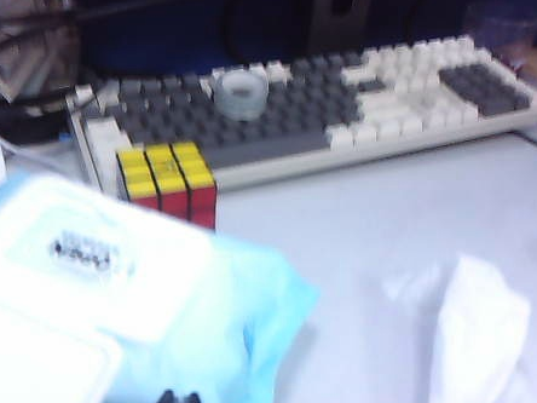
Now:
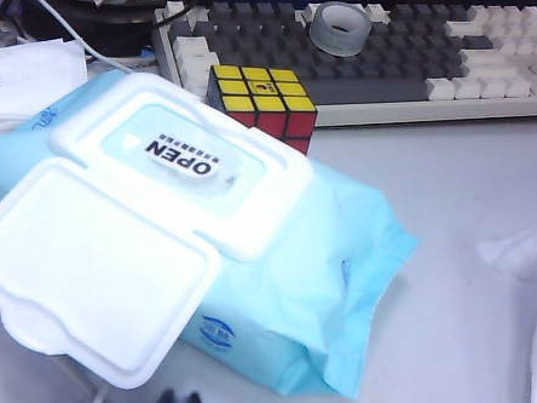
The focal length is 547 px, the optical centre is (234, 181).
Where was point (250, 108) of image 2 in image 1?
[153, 191]
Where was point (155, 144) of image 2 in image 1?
[57, 246]
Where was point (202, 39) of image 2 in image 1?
[112, 122]
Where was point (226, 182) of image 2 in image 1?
[126, 272]
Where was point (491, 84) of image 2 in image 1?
[386, 124]
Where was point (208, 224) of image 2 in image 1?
[109, 317]
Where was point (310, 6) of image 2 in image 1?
[213, 73]
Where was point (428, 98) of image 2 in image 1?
[330, 147]
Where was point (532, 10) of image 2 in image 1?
[421, 47]
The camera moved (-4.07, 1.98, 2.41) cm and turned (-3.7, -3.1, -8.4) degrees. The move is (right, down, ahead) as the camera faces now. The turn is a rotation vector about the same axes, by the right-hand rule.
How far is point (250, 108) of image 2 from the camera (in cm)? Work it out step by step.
Same point in image 1: (153, 191)
Lens distortion: small
Without the rotation = (153, 191) rotated by (3.7, 3.1, 8.4) degrees = (185, 146)
Shift in x = 185 - 250 = -65 px
Pixels from centre = 185 - 234 = -49 px
Depth = (focal length * move right - pixels from centre * move ahead) / shift = (547 * (-4.07) - (-49) * 2.41) / (-65) = (-2226.29 - (-118.09)) / (-65) = -2108.2 / (-65) = 32.4 cm
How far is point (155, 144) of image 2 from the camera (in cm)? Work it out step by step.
Same point in image 1: (57, 246)
Lens distortion: small
Without the rotation = (57, 246) rotated by (3.7, 3.1, 8.4) degrees = (85, 186)
Shift in x = 85 - 155 = -70 px
Pixels from centre = 85 - 234 = -149 px
Depth = (focal length * move right - pixels from centre * move ahead) / shift = (547 * (-4.07) - (-149) * 2.41) / (-70) = (-2226.29 - (-359.09)) / (-70) = -1867.2 / (-70) = 26.7 cm
